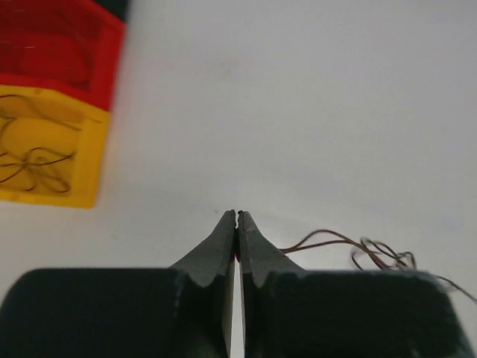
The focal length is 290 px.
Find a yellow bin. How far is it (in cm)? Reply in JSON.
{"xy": [52, 132], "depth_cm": 37.4}
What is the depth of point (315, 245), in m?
0.373
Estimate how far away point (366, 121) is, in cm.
40.1
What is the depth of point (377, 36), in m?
0.422
